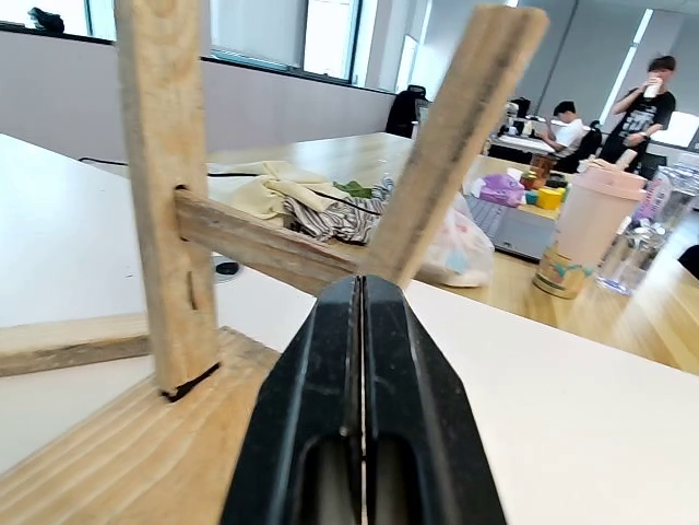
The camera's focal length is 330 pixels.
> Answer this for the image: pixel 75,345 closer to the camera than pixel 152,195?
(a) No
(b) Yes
a
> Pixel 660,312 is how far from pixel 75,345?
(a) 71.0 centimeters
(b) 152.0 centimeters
a
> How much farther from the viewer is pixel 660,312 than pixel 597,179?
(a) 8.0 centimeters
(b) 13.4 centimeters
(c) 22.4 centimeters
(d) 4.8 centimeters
a
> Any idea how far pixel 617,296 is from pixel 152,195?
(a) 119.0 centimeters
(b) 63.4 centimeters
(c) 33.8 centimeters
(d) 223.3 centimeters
b
